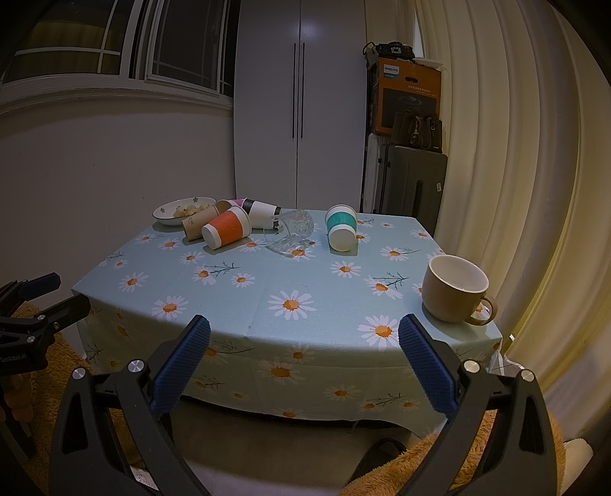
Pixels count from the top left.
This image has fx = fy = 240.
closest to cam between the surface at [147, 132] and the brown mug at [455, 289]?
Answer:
the brown mug at [455, 289]
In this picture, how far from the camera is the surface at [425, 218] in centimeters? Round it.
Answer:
126 centimetres
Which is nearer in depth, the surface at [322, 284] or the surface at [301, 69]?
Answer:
the surface at [322, 284]
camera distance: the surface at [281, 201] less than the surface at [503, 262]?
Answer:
no
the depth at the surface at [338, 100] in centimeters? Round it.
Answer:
143 centimetres
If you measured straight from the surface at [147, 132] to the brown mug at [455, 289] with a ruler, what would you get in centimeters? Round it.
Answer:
117 centimetres
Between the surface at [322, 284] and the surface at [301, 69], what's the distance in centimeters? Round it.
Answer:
170 centimetres
